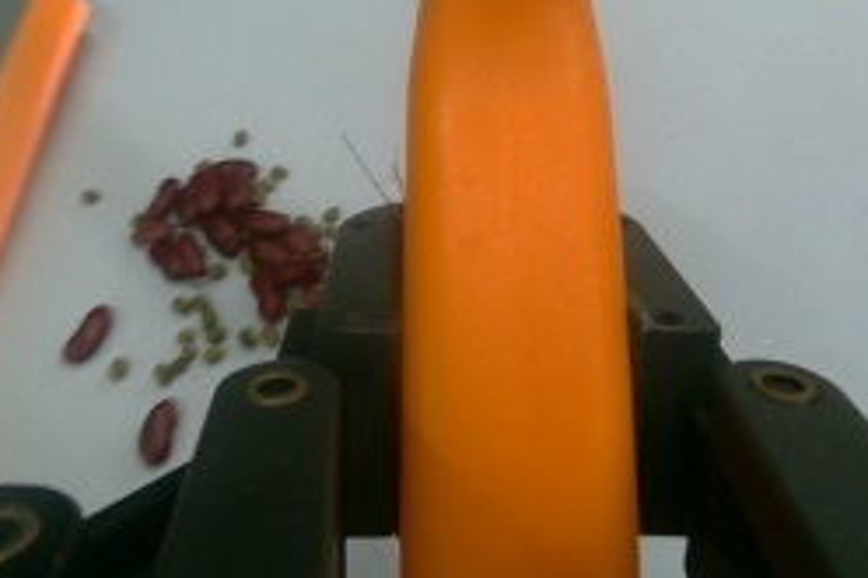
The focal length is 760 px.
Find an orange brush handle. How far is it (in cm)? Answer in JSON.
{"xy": [516, 390], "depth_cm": 7.4}
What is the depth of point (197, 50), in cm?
25.6
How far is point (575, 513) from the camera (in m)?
0.07
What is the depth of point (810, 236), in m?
0.21
